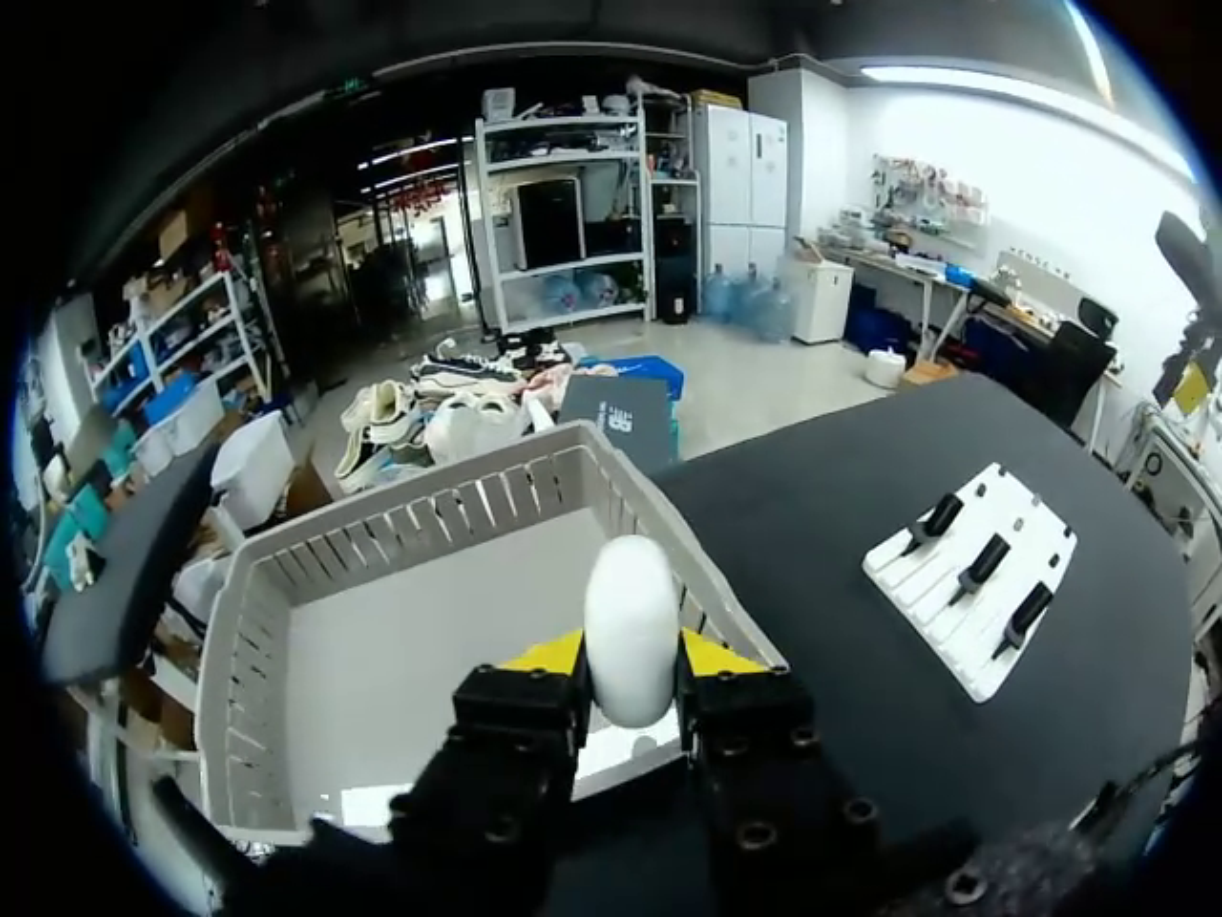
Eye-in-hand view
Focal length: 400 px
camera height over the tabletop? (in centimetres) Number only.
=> 24.0
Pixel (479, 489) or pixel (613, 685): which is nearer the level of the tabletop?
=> pixel (479, 489)
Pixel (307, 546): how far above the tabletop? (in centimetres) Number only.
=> 6.0
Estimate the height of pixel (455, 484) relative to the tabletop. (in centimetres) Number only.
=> 6.4
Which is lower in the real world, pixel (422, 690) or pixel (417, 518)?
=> pixel (422, 690)
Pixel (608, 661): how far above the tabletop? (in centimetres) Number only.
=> 13.8
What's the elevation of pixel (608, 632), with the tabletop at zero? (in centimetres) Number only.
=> 14.5
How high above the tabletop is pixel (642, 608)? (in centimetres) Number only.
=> 14.7
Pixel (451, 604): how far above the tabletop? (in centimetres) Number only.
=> 0.0
